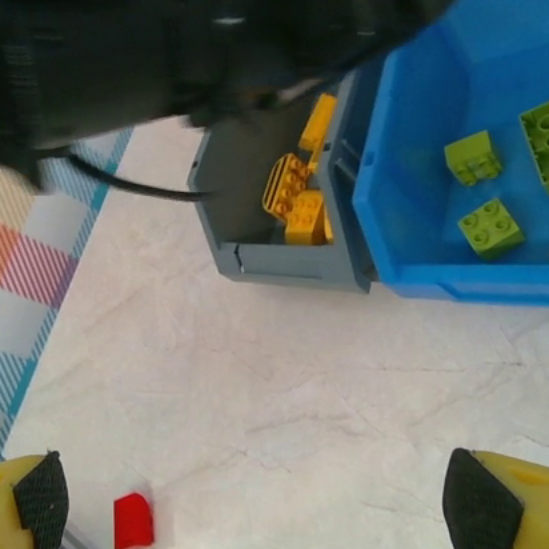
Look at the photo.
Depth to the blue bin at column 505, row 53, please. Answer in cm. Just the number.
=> 42.6
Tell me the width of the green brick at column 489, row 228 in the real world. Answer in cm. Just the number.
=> 3.2
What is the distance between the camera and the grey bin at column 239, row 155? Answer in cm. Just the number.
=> 49.1
